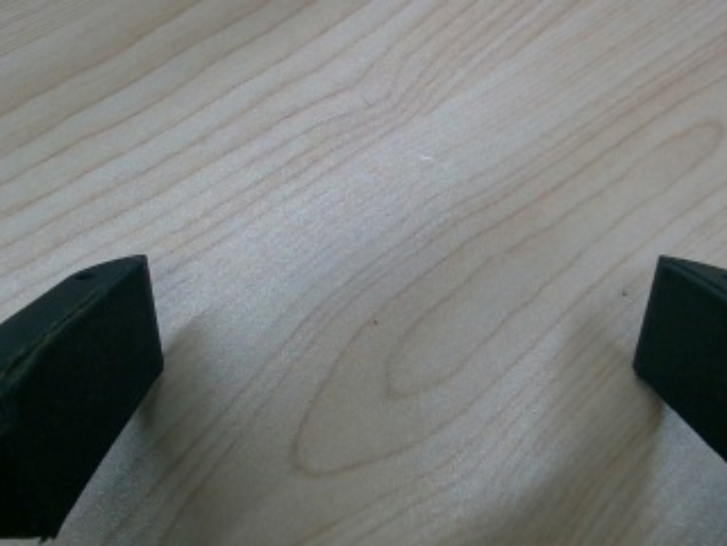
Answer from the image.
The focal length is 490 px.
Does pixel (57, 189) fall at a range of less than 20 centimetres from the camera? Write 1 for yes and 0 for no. 1
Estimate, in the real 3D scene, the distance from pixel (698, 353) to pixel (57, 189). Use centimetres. 12.5 centimetres
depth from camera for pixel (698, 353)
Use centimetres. 7.3 centimetres
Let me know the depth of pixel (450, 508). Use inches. 3.2 inches
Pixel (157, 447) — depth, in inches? 3.3 inches
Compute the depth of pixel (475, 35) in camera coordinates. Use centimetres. 12.8 centimetres
